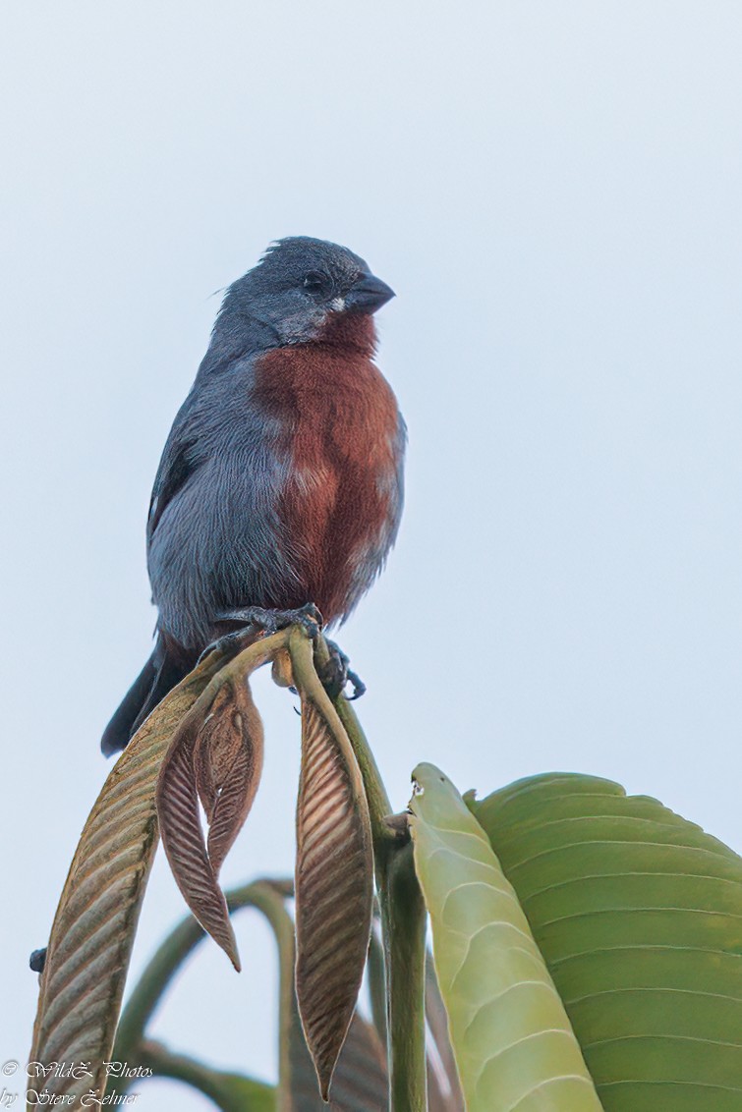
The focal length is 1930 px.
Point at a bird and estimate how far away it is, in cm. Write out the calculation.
Location: (275, 468)
Edges: (115, 751), (346, 250)
Apparent span = √((346 - 115)² + (751 - 250)²) = 552 px
Real span ≈ 9.2 cm
Depth = focal length × real span / apparent span = 1930 × 9.2 / 552 = 32.2 cm
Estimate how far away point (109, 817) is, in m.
0.192
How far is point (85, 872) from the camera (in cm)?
18.9
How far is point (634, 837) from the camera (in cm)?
18.4
